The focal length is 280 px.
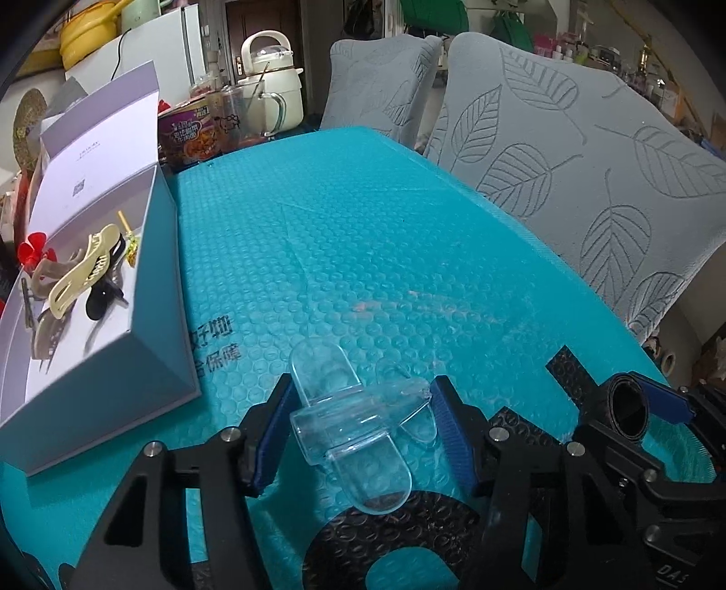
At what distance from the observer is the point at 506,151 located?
0.917ft

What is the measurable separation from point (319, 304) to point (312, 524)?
11.4cm

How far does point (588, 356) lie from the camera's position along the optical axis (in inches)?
4.95

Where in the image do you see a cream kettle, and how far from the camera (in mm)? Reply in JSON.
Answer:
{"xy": [272, 86], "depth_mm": 302}

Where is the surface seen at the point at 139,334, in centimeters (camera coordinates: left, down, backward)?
(8.5, 1.1, -8.2)

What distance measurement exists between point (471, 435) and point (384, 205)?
0.18 metres

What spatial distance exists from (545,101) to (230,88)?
450 millimetres

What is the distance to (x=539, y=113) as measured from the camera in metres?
0.23

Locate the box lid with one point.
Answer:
(95,159)

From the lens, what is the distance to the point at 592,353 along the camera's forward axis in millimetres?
127

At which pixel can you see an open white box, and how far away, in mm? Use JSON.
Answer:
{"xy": [154, 345], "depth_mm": 94}

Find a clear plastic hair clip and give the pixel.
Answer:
[359, 409]

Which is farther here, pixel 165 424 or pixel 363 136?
pixel 363 136

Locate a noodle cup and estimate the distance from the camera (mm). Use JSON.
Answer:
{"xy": [195, 136], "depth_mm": 307}

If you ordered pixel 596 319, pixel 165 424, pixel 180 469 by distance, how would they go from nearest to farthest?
pixel 180 469 < pixel 165 424 < pixel 596 319

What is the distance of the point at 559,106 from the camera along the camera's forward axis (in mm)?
208

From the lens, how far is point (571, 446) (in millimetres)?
60

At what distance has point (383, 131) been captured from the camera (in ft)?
1.71

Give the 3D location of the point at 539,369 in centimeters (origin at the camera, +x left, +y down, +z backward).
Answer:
(-9.7, 3.4, -12.7)

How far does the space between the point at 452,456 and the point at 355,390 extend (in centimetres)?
5.4

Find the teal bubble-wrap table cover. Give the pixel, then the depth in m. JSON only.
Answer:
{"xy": [363, 236], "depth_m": 0.191}

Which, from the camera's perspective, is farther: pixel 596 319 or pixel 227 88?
pixel 227 88

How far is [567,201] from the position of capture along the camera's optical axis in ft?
0.78
